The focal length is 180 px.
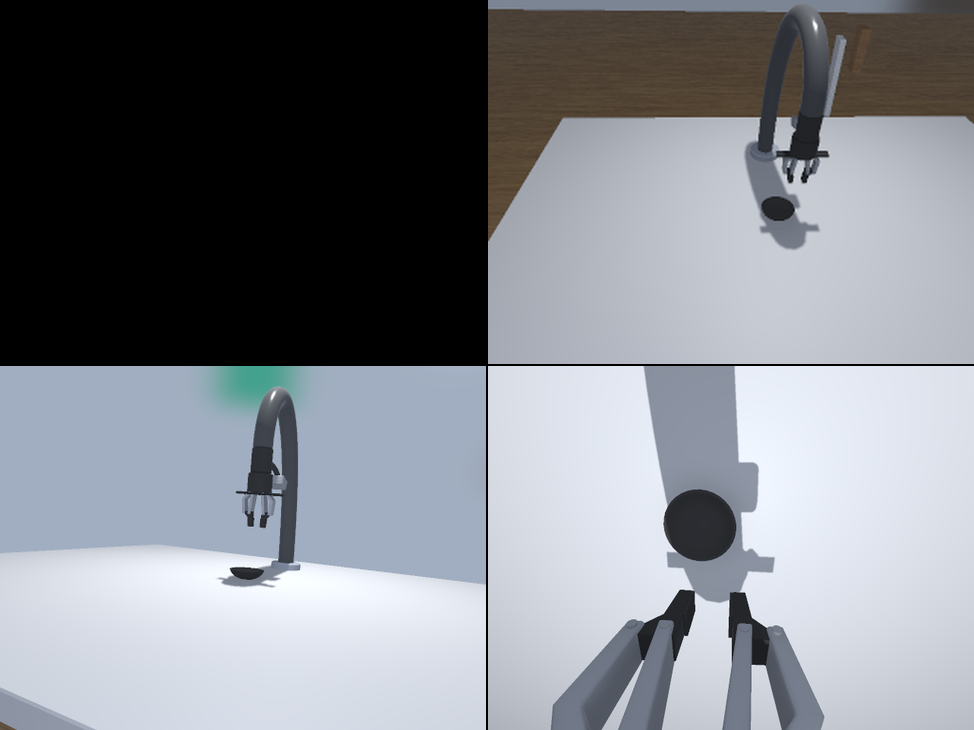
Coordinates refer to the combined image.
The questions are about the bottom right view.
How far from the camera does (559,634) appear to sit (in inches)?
11.83

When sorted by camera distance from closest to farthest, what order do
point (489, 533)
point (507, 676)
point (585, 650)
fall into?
point (489, 533)
point (585, 650)
point (507, 676)

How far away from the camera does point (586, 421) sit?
0.20 m

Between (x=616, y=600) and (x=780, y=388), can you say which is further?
(x=616, y=600)

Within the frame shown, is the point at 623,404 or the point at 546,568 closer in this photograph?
the point at 623,404

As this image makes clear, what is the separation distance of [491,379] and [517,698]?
533 mm

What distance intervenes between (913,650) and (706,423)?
451 mm

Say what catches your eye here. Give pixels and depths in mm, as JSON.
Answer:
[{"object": "bowl", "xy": [700, 525], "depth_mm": 230}]

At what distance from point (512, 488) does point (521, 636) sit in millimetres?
254

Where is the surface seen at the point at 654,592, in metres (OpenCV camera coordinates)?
(-0.114, 0.066, 0.269)

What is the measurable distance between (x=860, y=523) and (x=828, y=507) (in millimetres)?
48

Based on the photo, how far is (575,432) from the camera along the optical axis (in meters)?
0.20

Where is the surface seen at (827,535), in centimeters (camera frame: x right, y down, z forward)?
(12.5, -1.6, 23.3)

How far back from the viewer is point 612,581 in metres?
0.27

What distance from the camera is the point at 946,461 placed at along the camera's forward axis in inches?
7.95

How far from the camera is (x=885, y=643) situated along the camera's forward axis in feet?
0.94

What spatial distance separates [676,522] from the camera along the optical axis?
0.22 meters

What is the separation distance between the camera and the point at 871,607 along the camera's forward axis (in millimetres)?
266
